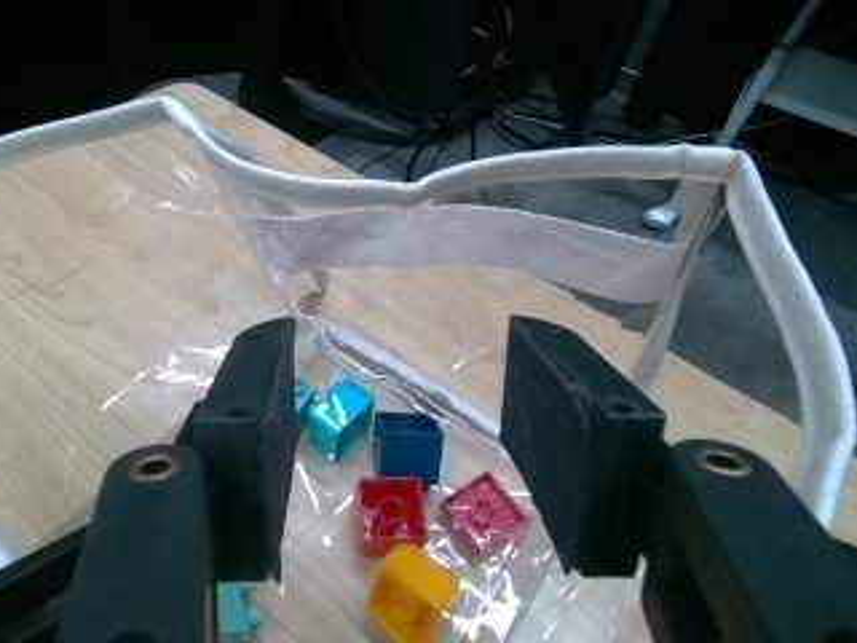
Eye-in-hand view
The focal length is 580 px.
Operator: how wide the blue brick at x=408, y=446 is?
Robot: 33 mm.
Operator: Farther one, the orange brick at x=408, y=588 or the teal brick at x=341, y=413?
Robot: The teal brick.
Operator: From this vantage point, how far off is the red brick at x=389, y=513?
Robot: 284 mm.
